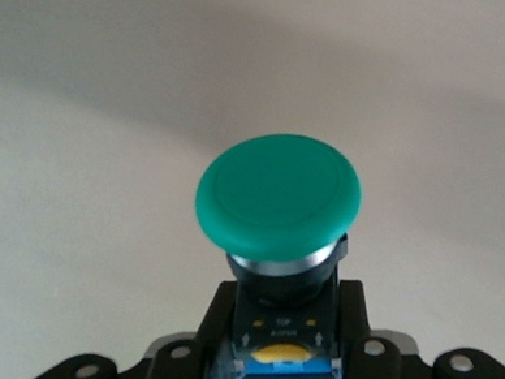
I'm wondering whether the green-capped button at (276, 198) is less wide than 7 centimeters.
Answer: yes
